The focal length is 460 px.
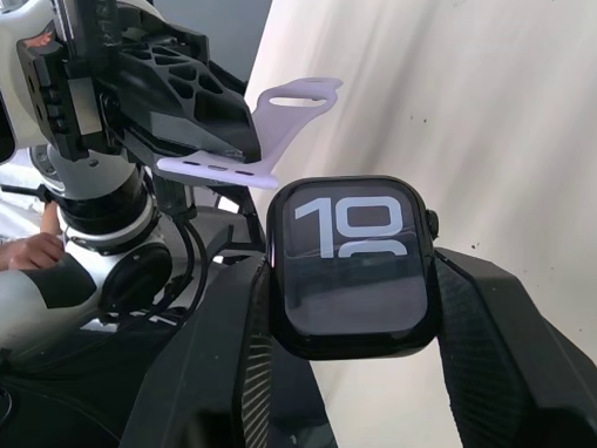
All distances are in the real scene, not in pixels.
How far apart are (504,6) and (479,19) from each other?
0.051ft

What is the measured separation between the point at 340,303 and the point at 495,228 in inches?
3.81

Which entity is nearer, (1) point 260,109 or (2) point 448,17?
(1) point 260,109

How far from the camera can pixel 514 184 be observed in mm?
160

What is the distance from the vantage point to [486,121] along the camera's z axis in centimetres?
18.1

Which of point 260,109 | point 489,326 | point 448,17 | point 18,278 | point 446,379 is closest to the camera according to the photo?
point 489,326

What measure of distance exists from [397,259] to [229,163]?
4.7 cm

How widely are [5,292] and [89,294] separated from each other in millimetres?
54

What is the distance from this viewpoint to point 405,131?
0.238 meters

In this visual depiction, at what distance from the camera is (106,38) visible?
0.139 metres

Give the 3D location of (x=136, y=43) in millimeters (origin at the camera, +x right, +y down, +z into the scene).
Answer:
(-52, -58, 146)

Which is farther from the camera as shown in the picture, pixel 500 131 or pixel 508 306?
pixel 500 131

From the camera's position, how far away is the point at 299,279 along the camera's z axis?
0.310 ft

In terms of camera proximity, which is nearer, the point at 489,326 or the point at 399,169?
the point at 489,326

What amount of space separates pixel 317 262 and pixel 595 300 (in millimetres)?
83

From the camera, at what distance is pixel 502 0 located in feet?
0.613

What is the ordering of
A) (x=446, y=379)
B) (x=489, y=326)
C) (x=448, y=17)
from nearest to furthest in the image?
(x=489, y=326)
(x=446, y=379)
(x=448, y=17)

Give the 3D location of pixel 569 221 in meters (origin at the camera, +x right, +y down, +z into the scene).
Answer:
(0.082, -0.001, 0.137)

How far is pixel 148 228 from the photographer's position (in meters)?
0.345

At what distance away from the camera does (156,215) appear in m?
0.348

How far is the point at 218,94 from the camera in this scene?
0.122m

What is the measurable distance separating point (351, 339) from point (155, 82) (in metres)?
0.084

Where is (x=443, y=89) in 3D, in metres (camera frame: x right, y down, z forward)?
(0.068, -0.063, 0.214)
